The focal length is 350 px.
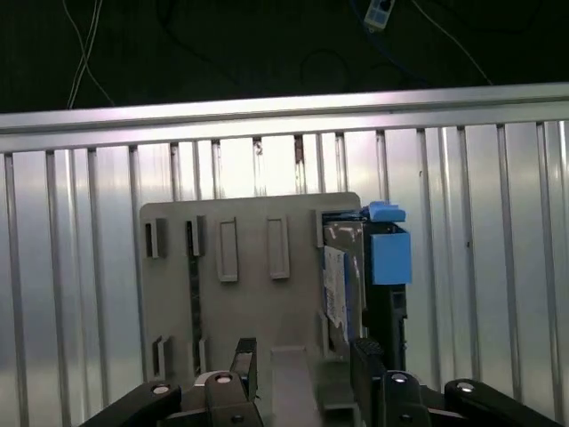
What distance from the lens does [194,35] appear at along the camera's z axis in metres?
1.178

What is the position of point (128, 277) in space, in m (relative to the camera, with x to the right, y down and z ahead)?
(-0.147, 0.057, 0.336)

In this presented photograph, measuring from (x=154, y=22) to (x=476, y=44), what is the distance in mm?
1098

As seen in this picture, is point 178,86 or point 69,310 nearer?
point 69,310

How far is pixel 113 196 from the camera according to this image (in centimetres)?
33.7

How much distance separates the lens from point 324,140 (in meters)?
0.341

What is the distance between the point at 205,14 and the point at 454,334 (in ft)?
4.038

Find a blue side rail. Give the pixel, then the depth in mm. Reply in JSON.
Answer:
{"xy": [388, 253], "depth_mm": 180}

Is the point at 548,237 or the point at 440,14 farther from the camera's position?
the point at 440,14

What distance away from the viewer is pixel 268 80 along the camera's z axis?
3.865ft

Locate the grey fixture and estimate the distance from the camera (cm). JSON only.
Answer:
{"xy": [249, 302], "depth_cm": 32.9}

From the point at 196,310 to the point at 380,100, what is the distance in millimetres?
263

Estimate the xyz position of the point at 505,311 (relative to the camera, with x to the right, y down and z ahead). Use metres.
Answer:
(0.218, 0.092, 0.342)

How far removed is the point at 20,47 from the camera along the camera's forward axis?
3.856 feet

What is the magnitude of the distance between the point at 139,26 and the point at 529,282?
4.313ft

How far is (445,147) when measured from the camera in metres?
0.343

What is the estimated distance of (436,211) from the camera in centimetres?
34.3

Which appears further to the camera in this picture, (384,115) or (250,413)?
(384,115)

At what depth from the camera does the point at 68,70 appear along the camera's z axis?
117.6 cm

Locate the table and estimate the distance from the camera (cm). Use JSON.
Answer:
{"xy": [80, 266], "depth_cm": 33.5}
